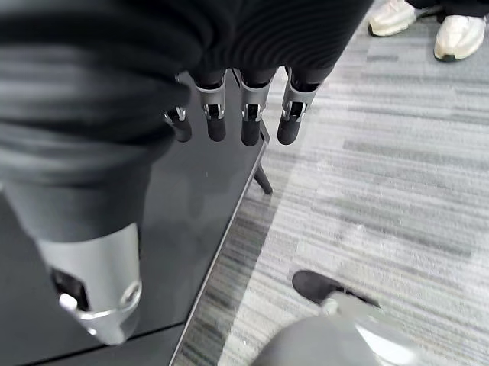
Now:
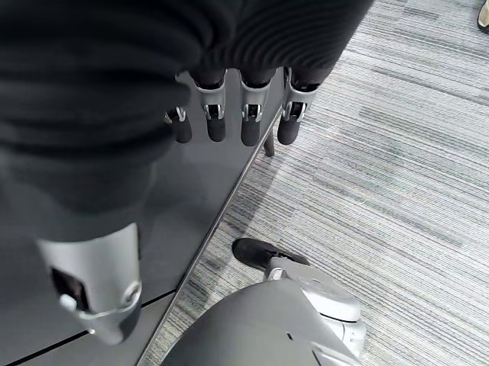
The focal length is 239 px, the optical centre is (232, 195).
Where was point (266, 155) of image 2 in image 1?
[265, 193]
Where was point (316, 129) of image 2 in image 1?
[307, 164]
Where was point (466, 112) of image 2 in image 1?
[442, 130]
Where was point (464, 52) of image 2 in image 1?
[428, 82]
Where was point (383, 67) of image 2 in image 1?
[357, 105]
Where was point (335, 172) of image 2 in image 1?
[331, 200]
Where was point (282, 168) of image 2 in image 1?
[281, 202]
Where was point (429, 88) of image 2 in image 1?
[402, 115]
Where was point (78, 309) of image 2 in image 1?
on the gripper
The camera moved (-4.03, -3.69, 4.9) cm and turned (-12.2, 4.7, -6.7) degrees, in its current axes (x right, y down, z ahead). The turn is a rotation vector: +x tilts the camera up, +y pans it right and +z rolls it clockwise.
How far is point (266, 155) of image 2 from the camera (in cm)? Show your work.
In image 1: (265, 193)
Lens distortion: small
Corrected for the turn = (265, 193) rotated by (12.2, -4.7, 6.7) degrees = (249, 144)
Disparity in x = 249 - 266 = -17 px
Pixels from centre = 249 - 232 = 17 px
Depth = (focal length × move right - pixels from centre × move ahead) / disparity = (239 × (-4.03) - 17 × 4.9) / (-17) = (-963.17 - 83.3) / (-17) = -1046.47 / (-17) = 61.6 cm
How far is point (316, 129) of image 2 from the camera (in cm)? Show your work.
In image 1: (307, 164)
Lens distortion: small
Corrected for the turn = (307, 164) rotated by (12.2, -4.7, 6.7) degrees = (295, 120)
Disparity in x = 295 - 316 = -21 px
Pixels from centre = 295 - 232 = 63 px
Depth = (focal length × move right - pixels from centre × move ahead) / disparity = (239 × (-4.03) - 63 × 4.9) / (-21) = (-963.17 - 308.7) / (-21) = -1271.87 / (-21) = 60.6 cm
